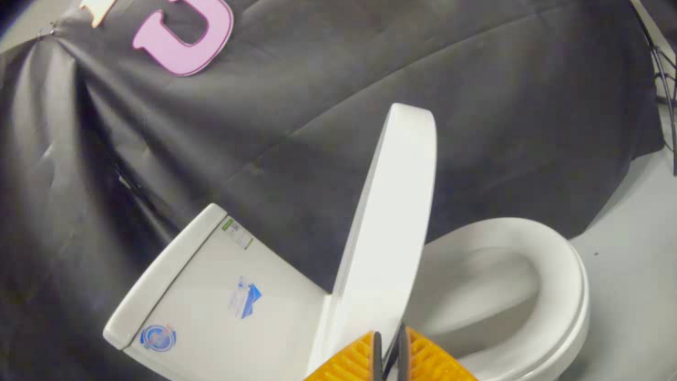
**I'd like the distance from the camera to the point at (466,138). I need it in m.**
The point at (466,138) sits about 0.637 metres away.

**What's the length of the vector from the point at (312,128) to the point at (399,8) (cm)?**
About 38.3 centimetres, straight-line.

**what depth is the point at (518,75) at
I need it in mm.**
533 millimetres, roughly.

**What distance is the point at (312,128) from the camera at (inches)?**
28.0 inches, roughly.

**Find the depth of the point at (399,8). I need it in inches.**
Approximately 21.1 inches.

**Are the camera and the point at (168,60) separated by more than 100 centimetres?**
No.

